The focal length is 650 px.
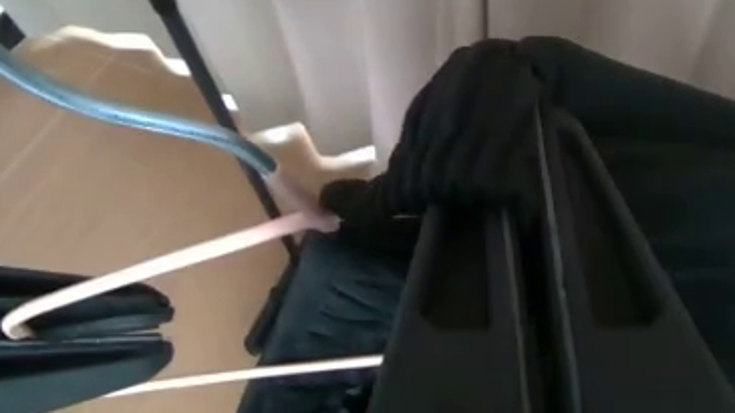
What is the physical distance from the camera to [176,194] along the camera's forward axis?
1472 mm

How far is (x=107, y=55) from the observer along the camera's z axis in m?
1.638

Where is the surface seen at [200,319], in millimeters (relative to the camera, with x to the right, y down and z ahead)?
(-321, 218, 1347)

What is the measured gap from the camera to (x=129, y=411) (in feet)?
4.185

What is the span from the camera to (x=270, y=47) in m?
1.192

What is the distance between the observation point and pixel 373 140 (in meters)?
1.328

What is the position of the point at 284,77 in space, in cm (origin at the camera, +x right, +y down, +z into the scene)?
(-15.7, -25.1, 127.1)

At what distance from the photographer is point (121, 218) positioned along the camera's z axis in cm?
145.1

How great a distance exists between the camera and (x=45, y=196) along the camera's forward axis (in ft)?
4.895

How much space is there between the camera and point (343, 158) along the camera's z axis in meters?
1.416

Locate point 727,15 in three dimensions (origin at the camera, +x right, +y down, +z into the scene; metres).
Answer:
(0.428, -0.227, 0.699)

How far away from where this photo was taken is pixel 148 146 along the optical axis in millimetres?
1540
